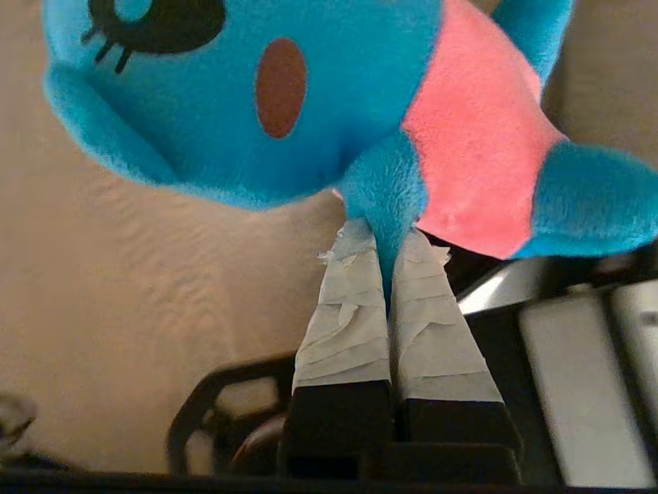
What's the depth to pixel (36, 392) (mm)? Answer in JSON.
Answer: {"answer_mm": 765}
Pixel (286, 332) is how far from the camera (mm)? Answer in JSON.
Answer: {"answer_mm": 797}
How long would a straight line from pixel (116, 335) to pixel (36, 392) be (mm)? Answer in JSON.
Answer: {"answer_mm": 191}
Tell me the distance from the viewpoint to pixel (136, 379). (Unit: mm) Answer in JSON.
Answer: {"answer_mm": 789}
So how far away from us is pixel (116, 335) in this picture (mm)? Answer in JSON.
Answer: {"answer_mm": 731}
how far away is pixel (60, 374) from the camera in this shot
(Unit: mm) Answer in JSON.
Answer: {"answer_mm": 755}
Please determine how far apart pixel (264, 283) and pixel (286, 332) are. (Unit: mm) Answer in JSON.
Answer: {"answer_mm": 125}
How far away does pixel (264, 283) sit from the point where this was shot (mm)? Answer in JSON.
Answer: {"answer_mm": 721}
